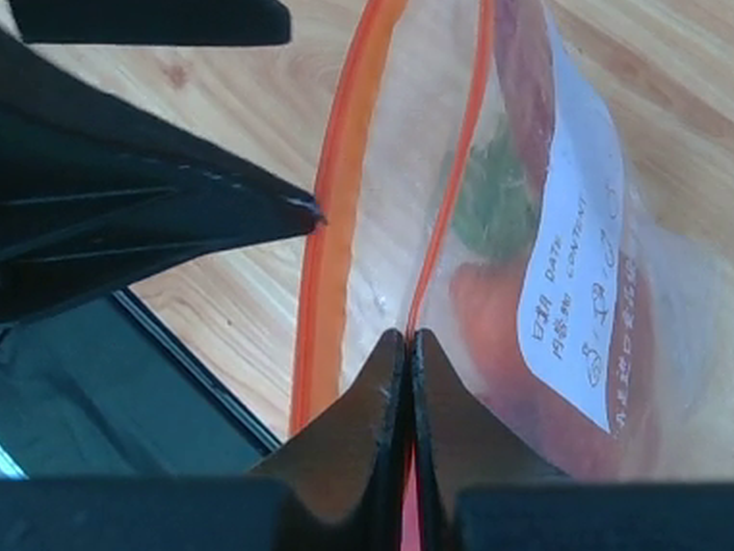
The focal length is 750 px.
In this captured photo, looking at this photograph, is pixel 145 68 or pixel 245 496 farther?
pixel 145 68

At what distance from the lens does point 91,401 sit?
454 mm

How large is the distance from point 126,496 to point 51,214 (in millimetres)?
137

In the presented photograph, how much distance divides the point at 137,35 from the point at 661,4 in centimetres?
25.0

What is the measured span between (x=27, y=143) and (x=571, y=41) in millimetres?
288

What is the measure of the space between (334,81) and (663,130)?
17.4 centimetres

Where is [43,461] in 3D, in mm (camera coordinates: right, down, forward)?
(-194, 112, 465)

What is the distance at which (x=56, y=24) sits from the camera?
21.4 cm

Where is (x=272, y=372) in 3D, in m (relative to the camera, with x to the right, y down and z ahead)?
(-0.051, 0.053, 0.416)

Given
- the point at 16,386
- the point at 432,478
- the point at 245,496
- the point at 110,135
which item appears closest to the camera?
the point at 245,496

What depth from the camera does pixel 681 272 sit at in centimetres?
34.1

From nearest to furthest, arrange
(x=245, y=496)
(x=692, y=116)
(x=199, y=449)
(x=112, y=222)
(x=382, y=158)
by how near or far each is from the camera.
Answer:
(x=245, y=496) → (x=112, y=222) → (x=692, y=116) → (x=382, y=158) → (x=199, y=449)

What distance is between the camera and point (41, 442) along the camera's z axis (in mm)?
465

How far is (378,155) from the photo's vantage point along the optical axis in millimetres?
395

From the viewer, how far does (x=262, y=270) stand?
41.9cm

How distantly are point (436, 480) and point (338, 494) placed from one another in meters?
0.010

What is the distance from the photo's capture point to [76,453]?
1.498 ft

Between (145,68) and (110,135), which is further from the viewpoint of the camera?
(145,68)

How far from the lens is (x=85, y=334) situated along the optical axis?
456 mm

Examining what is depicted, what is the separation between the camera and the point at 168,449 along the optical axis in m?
0.435

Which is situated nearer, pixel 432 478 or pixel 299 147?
pixel 432 478

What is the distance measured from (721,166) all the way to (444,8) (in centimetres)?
16.0

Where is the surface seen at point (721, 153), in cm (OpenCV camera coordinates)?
(16.5, -5.7, 33.5)
